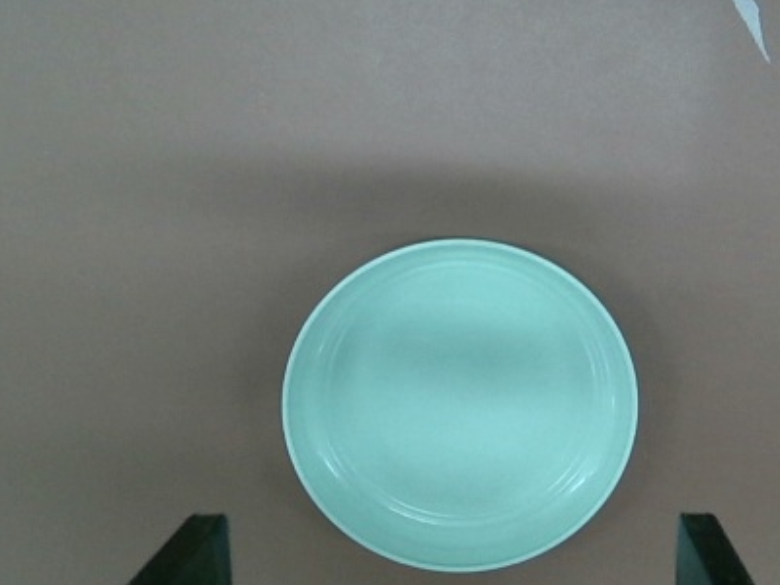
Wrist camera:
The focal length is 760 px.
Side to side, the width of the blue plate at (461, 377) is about 19.7 centimetres.
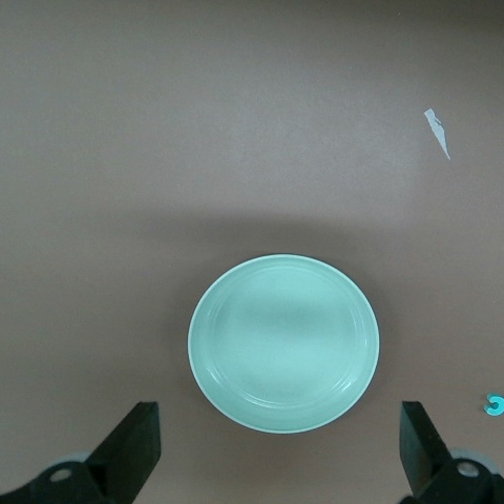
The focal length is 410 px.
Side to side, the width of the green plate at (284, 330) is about 19.7 centimetres.
